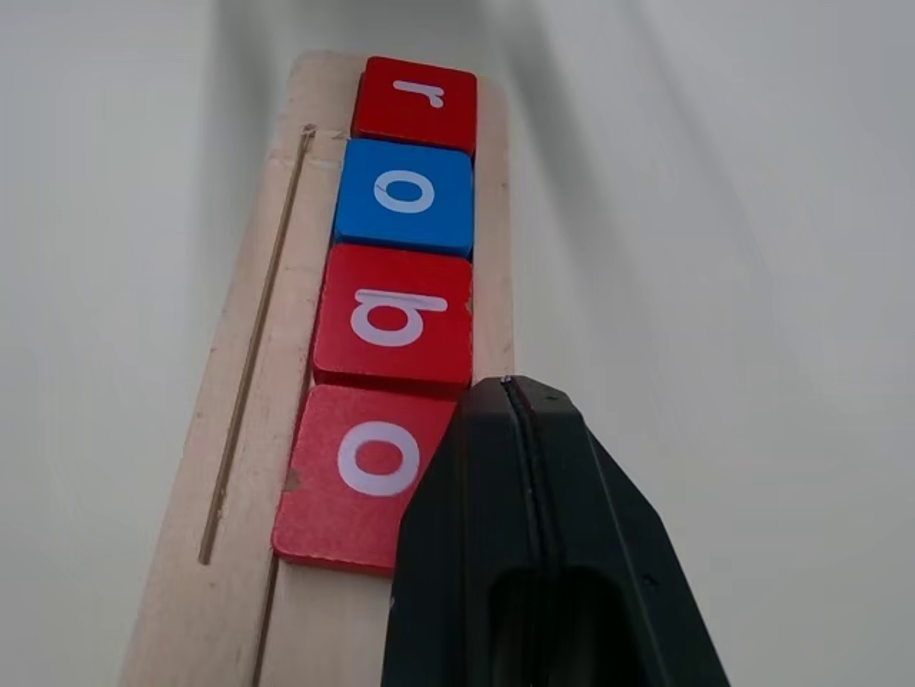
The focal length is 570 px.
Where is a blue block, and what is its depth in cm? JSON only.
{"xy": [405, 196], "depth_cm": 13.1}
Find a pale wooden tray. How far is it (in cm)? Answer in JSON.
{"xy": [230, 616], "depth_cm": 8.9}
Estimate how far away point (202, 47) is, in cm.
16.0
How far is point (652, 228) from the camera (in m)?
0.16
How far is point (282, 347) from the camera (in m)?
0.11
